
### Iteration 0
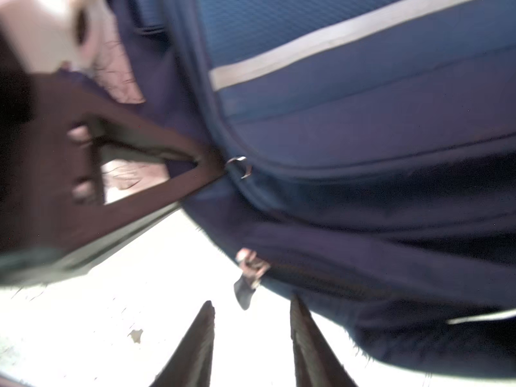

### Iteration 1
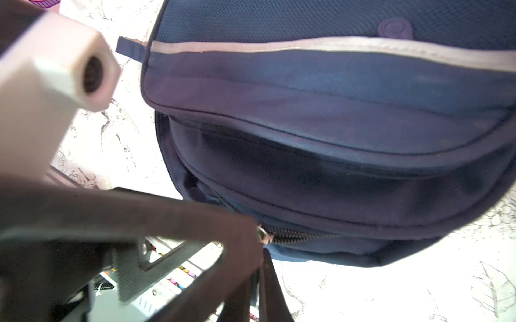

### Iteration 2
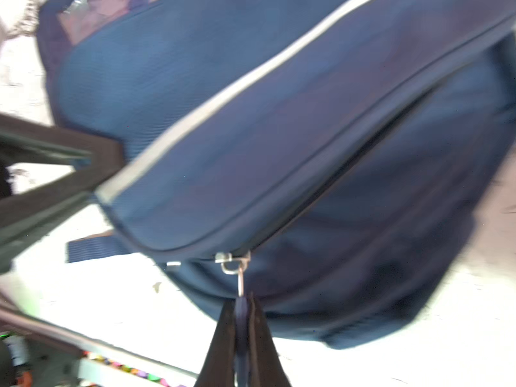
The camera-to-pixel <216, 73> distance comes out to 10.2 cm.
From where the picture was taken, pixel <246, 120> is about 9.5 cm away.
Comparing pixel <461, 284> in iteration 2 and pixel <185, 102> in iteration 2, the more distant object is pixel <461, 284> in iteration 2.
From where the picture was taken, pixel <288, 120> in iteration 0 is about 9.8 cm away.
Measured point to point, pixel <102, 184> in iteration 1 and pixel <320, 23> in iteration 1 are 41.8 cm apart.
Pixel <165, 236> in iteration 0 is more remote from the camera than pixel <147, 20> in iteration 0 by 4.3 cm.
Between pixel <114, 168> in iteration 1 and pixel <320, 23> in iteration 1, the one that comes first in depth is pixel <320, 23> in iteration 1.
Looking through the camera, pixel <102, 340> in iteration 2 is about 25.1 cm away.
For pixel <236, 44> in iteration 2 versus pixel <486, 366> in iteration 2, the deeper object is pixel <486, 366> in iteration 2.
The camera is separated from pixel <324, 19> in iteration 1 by 9.4 cm.
